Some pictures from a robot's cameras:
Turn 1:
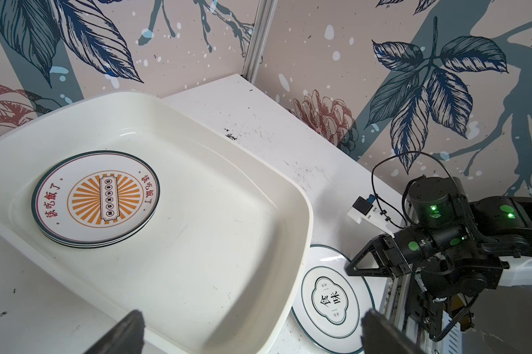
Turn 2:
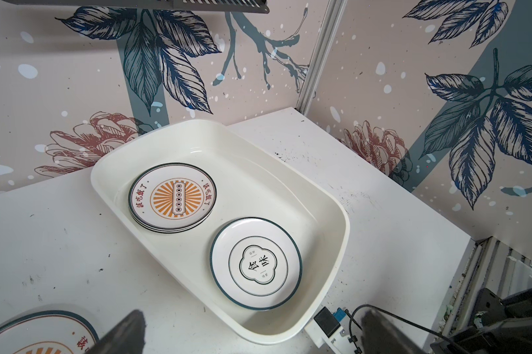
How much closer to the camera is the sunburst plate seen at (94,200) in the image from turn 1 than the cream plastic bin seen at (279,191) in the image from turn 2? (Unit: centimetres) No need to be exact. 17 centimetres
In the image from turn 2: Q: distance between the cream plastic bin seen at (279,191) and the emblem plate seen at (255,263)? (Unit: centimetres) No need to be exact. 18 centimetres
